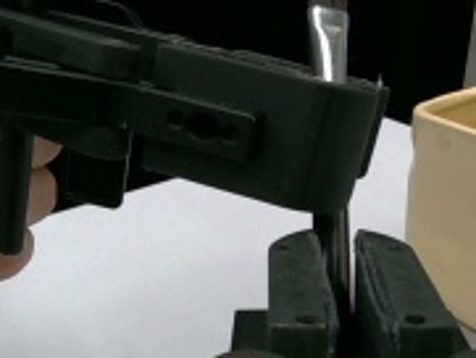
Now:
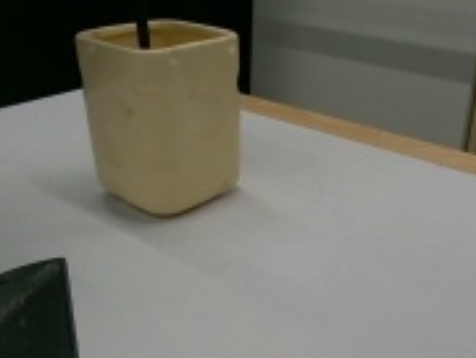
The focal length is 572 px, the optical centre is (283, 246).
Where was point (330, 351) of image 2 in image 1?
out of view
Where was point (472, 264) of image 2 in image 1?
out of view
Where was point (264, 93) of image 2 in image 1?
hidden
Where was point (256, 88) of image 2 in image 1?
hidden
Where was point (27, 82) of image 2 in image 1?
hidden
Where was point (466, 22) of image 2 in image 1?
out of view
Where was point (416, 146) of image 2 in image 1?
out of view
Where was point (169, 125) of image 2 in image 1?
out of view
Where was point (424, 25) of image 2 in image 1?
out of view
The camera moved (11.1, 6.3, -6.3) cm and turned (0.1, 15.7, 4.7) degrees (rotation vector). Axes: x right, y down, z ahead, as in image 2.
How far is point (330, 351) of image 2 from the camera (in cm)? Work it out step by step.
Same point in image 1: out of view, so can't triangulate
Depth by eye ≈ 26.9 cm
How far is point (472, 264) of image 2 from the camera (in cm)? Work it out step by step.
Same point in image 1: out of view, so can't triangulate
Depth by eye ≈ 33.6 cm
